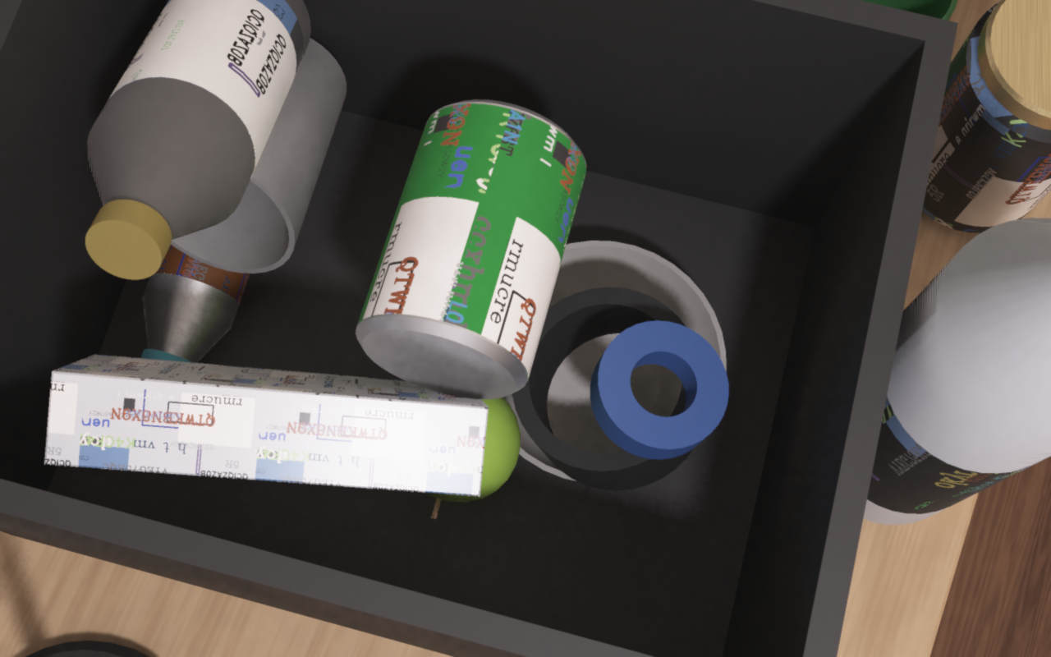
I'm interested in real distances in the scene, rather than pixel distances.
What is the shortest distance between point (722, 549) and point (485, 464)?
0.512 feet

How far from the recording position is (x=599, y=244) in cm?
71.5

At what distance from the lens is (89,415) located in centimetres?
51.6

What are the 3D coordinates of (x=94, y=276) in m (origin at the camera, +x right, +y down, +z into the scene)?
(-0.232, -0.028, 0.704)

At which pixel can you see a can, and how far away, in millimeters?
(474, 250), 519 millimeters

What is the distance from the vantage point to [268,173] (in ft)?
2.06

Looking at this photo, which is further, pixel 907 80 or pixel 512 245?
pixel 907 80

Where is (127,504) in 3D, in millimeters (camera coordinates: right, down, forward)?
(-217, 96, 712)

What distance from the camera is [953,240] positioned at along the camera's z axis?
29.97 inches

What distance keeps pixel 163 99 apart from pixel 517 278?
0.16 meters

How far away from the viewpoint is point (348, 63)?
71.8 centimetres

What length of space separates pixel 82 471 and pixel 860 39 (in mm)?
465

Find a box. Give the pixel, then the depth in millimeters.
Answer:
(263,425), 526 millimeters

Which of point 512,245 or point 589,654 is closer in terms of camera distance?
point 589,654

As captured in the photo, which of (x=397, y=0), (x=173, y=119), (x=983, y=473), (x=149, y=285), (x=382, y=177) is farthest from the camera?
(x=382, y=177)

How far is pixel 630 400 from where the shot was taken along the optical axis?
600 millimetres

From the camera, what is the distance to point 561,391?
0.73 metres

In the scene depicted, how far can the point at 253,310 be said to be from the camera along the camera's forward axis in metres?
0.74

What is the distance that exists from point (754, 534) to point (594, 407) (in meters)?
0.14
